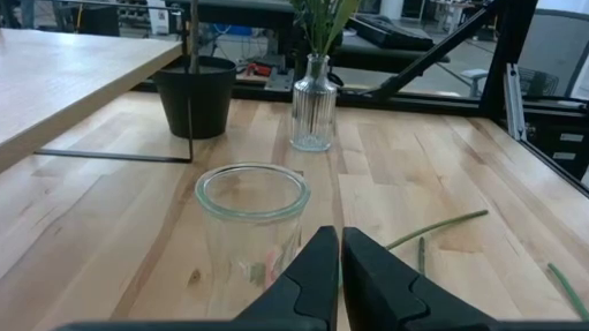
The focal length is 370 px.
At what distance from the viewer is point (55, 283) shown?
0.933 ft

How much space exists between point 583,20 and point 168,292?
98.60 inches

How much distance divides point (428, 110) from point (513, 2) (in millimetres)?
233

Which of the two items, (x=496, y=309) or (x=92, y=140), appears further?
(x=92, y=140)

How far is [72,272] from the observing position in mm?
294

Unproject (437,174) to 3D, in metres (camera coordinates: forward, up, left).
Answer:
(0.485, -0.012, -0.188)

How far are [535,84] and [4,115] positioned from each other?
2339mm

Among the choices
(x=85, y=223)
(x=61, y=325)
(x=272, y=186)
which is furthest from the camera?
(x=85, y=223)

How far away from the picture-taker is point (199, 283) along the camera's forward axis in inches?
11.52

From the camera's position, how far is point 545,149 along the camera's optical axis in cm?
71.2

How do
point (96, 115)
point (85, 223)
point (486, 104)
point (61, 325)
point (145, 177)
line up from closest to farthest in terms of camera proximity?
1. point (61, 325)
2. point (85, 223)
3. point (145, 177)
4. point (96, 115)
5. point (486, 104)

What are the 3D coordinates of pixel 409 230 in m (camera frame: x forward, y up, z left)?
(0.368, -0.065, -0.116)

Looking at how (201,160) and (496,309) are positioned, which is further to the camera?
(201,160)

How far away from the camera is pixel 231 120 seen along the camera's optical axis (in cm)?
60.4

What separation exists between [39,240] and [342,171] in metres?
0.323

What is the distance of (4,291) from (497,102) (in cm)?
77.4

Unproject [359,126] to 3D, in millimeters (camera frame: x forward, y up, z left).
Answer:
(621, 65, -108)

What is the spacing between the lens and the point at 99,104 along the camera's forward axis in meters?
0.245

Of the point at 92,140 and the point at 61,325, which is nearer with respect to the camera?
the point at 61,325

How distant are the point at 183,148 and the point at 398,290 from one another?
18.32 inches

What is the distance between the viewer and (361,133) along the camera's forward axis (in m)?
0.595

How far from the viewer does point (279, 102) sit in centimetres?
70.4

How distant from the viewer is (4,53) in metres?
0.305
